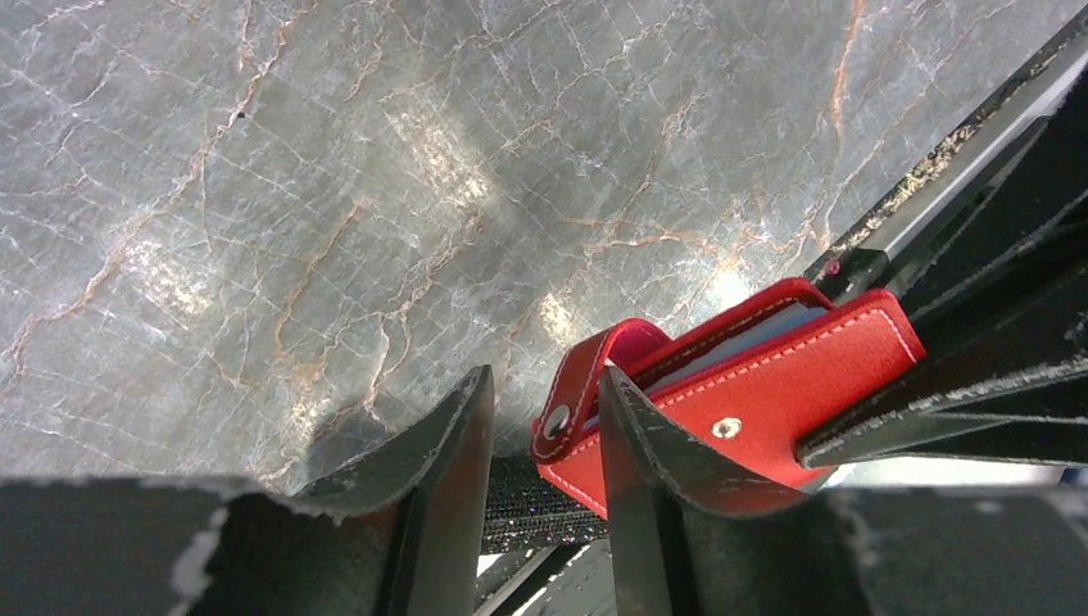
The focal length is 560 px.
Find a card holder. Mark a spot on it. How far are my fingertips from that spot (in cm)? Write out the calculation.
Where the fingertips would meet: at (545, 379), depth ~ 14.9 cm
Card holder: at (787, 358), depth ~ 13.3 cm
Forward = object depth - fingertip depth = 13.3 - 14.9 = -1.6 cm
Right of the fingertips ~ 5.8 cm
Down from the fingertips ~ -0.7 cm
Total distance = sqrt(forward**2 + right**2 + down**2) = sqrt((-1.6)**2 + 5.8**2 + (-0.7)**2) = 6.1 cm
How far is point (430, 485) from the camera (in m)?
0.076
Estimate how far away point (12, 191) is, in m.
0.163
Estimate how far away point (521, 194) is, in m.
0.233
